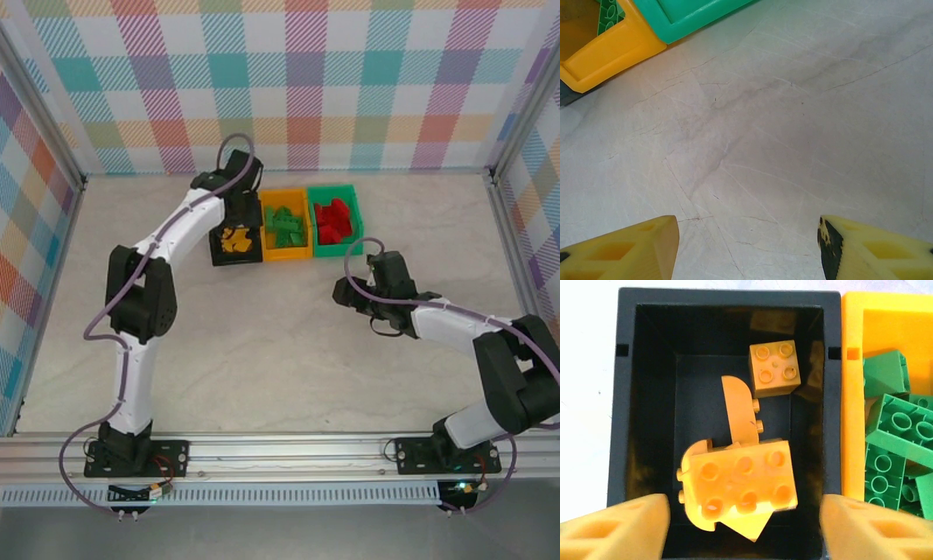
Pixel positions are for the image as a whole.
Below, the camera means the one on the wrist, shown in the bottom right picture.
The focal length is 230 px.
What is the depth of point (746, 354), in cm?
19.4
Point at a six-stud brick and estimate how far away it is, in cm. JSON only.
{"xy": [741, 481], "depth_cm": 12.6}
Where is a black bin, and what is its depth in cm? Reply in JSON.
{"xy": [648, 426], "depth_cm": 14.2}
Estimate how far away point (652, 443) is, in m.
0.15
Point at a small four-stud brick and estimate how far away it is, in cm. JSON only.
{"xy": [773, 368], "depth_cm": 15.8}
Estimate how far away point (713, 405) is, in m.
0.19
